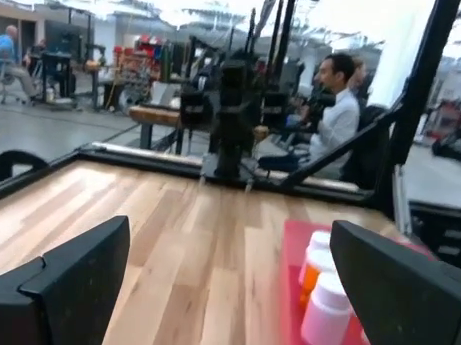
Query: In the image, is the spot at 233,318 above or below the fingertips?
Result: The spot at 233,318 appears below the fingertips in the image.
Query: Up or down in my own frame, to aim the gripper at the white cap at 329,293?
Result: To aim directly at the white cap at 329,293, the end effector must shift, in its own frame, down.
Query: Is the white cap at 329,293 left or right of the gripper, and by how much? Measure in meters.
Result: 0.107 m to the right, roughly.
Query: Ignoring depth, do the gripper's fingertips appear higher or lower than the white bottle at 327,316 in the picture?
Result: In the picture, the gripper's fingertips appear higher than the white bottle at 327,316.
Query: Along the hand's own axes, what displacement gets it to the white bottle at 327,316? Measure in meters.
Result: The fingertips will meet the white bottle at 327,316 after a gripper-frame move of 0.107 m to the right, 0.176 m down and 0.152 m forward.
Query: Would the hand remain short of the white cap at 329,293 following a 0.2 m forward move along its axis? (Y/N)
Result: N
